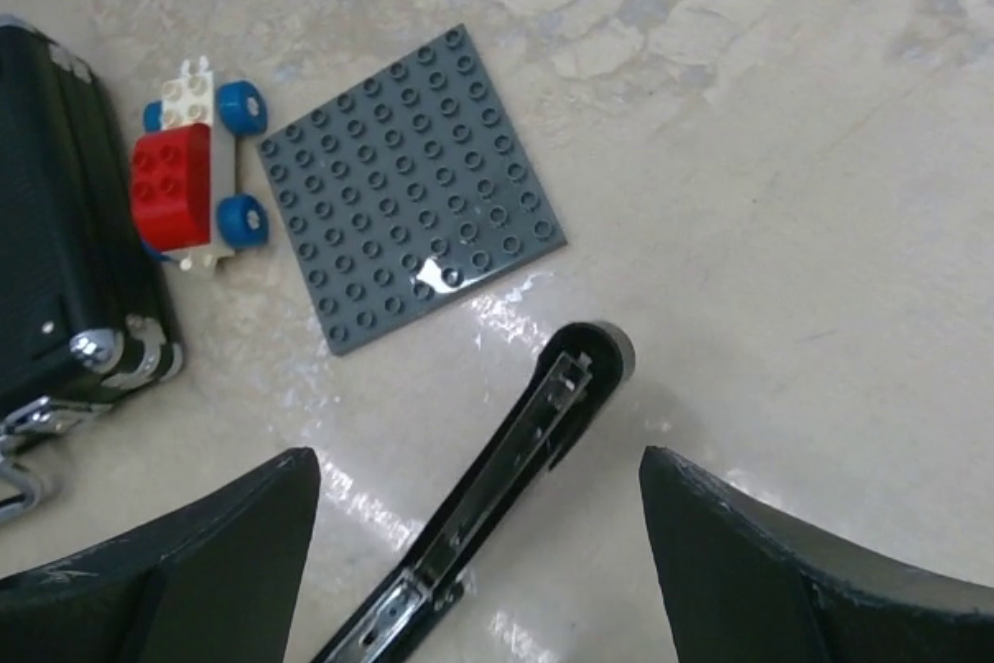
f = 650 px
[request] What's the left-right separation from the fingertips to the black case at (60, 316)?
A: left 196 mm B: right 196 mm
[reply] A: left 196 mm
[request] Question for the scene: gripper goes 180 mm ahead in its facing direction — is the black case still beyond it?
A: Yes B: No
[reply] B: No
